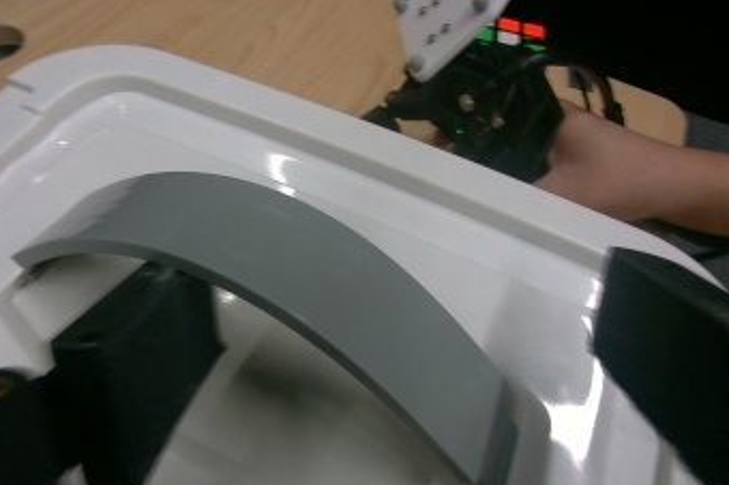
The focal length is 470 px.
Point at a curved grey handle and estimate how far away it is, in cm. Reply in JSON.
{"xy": [206, 224], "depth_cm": 8.3}
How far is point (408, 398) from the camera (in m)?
0.084
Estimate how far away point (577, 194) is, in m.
0.263
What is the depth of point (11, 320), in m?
0.116
